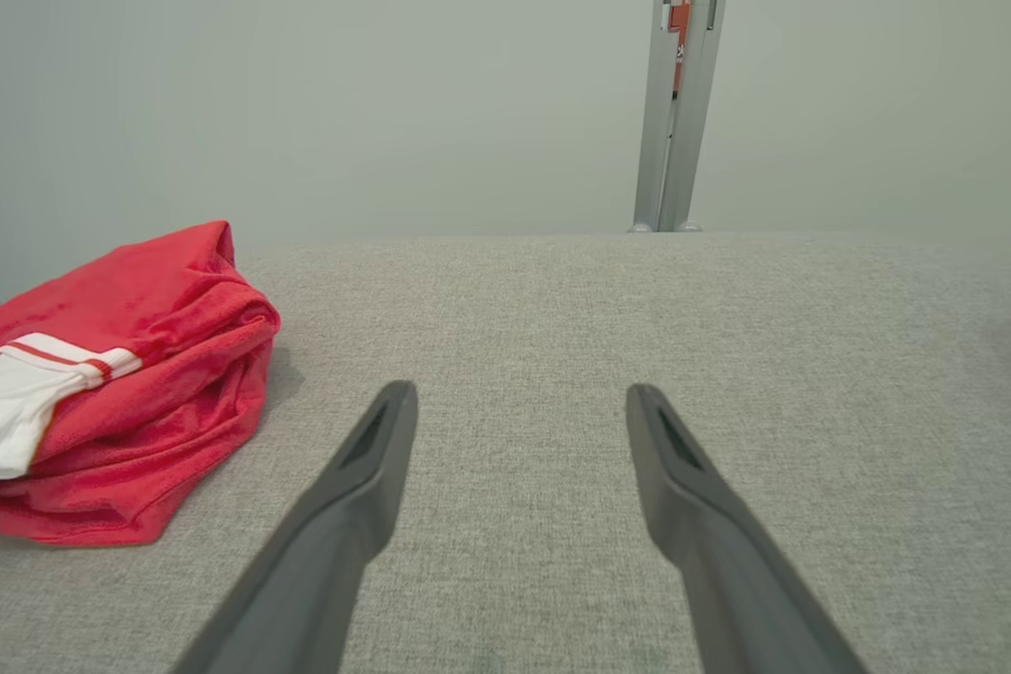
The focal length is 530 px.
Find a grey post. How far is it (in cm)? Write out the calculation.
Position in the image: (687, 110)
Endpoints: (644, 112), (705, 118)
Apparent size = √((705 - 644)² + (118 - 112)²) = 61 px
Physical size ≈ 7.4 cm
Depth = focal length × physical size / apparent size = 530 × 7.4 / 61 = 64.3 cm
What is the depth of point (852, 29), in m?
0.564
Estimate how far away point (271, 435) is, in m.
0.229
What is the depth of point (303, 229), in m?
0.710
